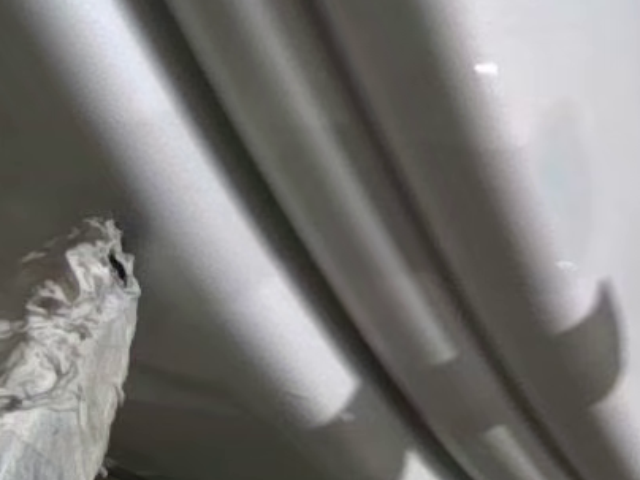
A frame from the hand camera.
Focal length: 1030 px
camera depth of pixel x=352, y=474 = 6.8 inches.
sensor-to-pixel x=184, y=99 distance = 5.1 inches.
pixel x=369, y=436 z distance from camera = 6.7 inches.
